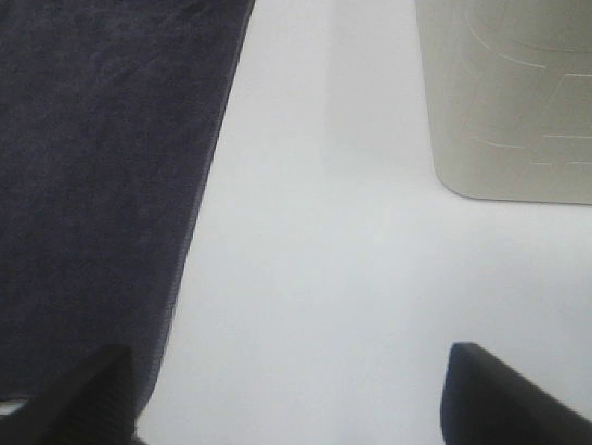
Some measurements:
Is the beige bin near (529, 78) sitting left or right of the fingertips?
right
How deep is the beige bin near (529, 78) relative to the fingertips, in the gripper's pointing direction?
roughly 8.7 in
